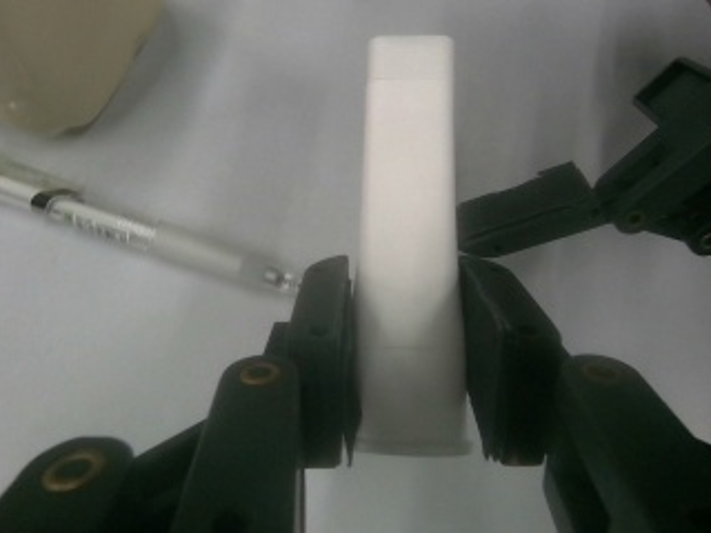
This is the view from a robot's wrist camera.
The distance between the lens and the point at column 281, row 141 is 18.5 centimeters.
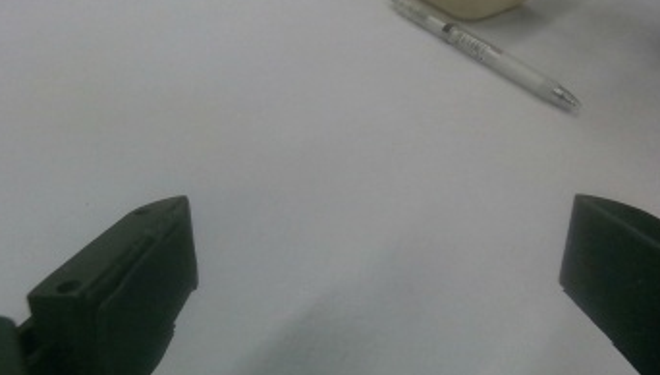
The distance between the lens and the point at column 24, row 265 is 15.2 centimeters.
